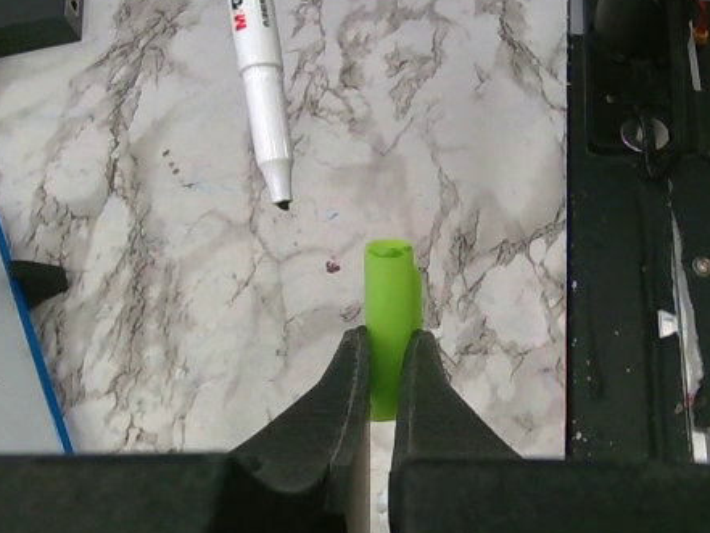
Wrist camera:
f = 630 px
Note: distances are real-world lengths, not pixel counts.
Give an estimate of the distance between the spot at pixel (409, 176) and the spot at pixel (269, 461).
About 34.6 centimetres apart.
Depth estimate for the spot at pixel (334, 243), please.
It's about 39.5 centimetres away.
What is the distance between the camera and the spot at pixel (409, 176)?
Estimated at 41.1 centimetres.
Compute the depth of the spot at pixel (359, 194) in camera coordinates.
I'd say 41.0 centimetres.
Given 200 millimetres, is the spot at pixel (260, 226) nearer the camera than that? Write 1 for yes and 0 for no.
0
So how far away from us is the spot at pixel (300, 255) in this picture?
Somewhere near 39.5 centimetres.
